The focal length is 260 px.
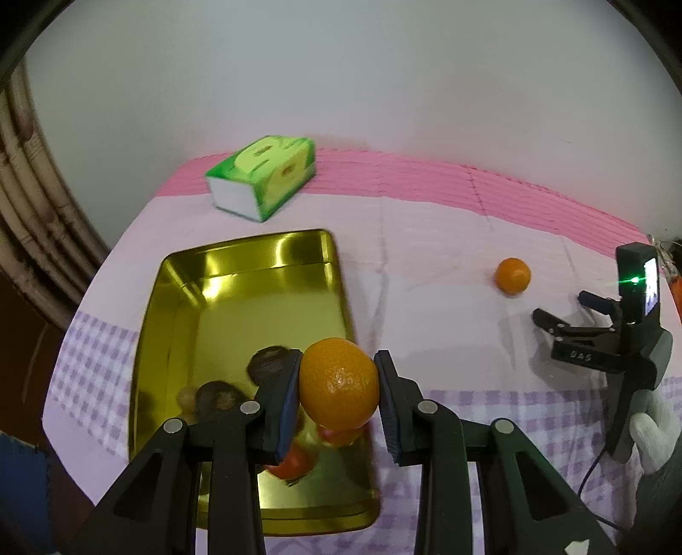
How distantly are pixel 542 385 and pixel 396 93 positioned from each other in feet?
1.443

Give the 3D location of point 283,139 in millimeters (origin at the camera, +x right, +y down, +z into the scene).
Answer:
(-79, -212, 323)

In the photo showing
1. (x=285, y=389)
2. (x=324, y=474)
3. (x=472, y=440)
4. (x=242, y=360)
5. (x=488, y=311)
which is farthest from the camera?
(x=488, y=311)

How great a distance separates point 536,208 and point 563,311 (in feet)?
0.686

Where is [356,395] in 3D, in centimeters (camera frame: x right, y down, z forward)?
(0.6, 3.7, 8.9)

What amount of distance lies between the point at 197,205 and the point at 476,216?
409 millimetres

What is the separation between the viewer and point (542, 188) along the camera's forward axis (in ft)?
1.237

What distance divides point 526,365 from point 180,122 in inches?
26.92

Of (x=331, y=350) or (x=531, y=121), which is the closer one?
(x=331, y=350)

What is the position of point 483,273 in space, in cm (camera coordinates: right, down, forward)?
(15.9, -1.9, 26.0)

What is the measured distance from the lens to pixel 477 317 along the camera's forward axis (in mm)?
229

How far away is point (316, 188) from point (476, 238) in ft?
0.744

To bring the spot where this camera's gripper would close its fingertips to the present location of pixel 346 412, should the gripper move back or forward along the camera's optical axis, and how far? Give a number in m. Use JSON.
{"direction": "back", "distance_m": 0.043}

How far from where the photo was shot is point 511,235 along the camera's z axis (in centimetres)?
29.8

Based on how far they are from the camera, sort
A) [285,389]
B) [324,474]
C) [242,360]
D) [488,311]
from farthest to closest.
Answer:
[488,311] → [242,360] → [324,474] → [285,389]

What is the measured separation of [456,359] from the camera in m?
0.207

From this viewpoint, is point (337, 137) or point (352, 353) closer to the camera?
point (352, 353)

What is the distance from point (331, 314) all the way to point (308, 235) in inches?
2.88

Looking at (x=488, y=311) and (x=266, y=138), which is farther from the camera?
(x=266, y=138)

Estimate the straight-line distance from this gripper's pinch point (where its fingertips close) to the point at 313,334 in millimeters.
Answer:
95

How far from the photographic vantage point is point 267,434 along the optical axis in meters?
0.067

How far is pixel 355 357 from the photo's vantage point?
0.097 metres

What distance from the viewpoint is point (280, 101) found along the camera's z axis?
359mm

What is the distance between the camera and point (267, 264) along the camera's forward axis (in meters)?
0.258

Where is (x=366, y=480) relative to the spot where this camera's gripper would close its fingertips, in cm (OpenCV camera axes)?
(1.9, 10.2, 2.3)

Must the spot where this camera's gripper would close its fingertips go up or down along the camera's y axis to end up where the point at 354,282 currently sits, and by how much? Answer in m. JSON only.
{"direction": "up", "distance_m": 0.042}

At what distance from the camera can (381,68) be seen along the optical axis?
0.965 feet
